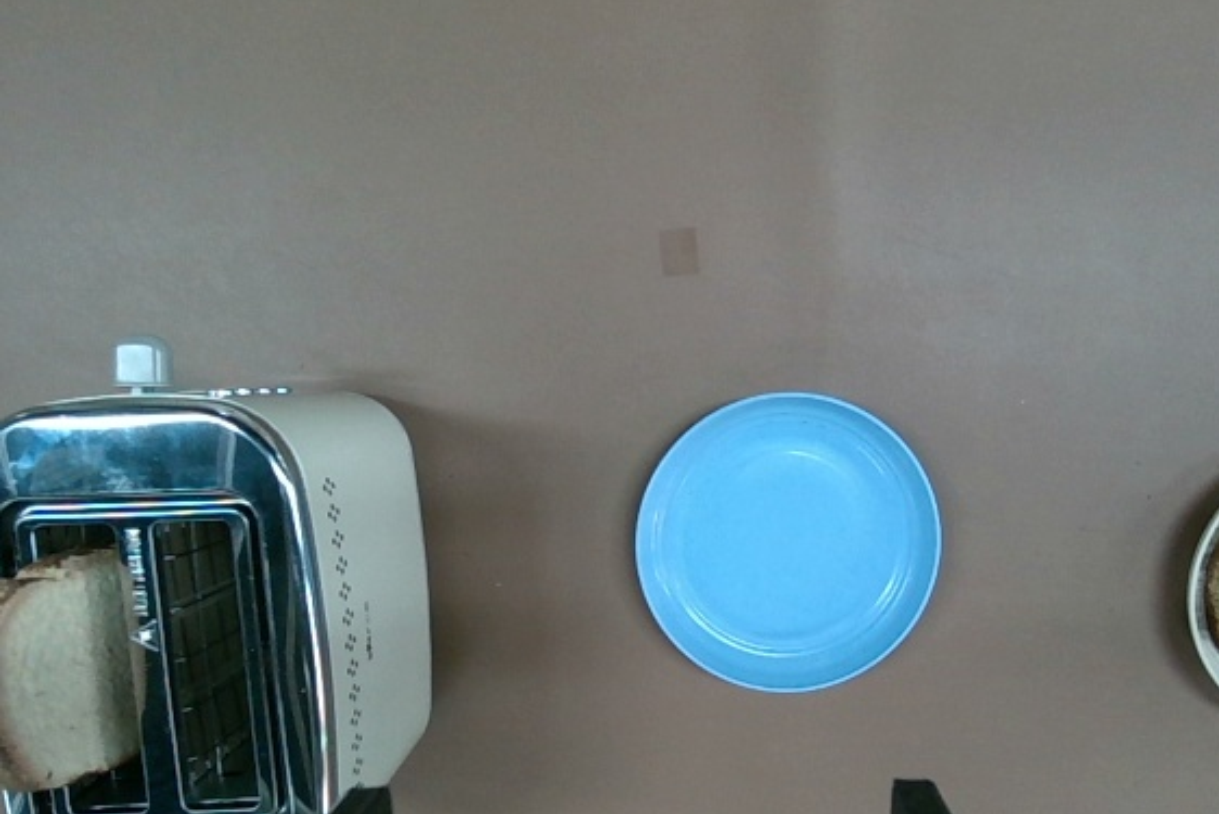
> If the photo were rotated 180 degrees, would the toaster near (257,509) be to the right or left of the slice near (70,658)?
left
> If you crop this photo a little at a time from the bottom edge, which of the toaster near (257,509) or the slice near (70,658) gets cut off first?
the slice
> Swiping on a touchscreen showing this image from the slice near (70,658) straight over to the toaster near (257,509), would the swipe go right or left?
right
